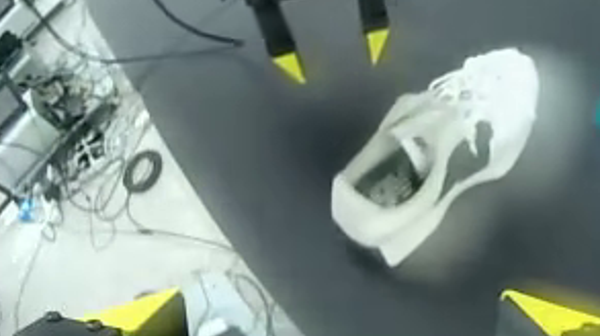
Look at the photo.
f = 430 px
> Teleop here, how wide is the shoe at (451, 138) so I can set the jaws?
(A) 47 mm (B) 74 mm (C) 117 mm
C
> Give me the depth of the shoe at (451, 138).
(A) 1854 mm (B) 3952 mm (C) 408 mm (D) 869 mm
C
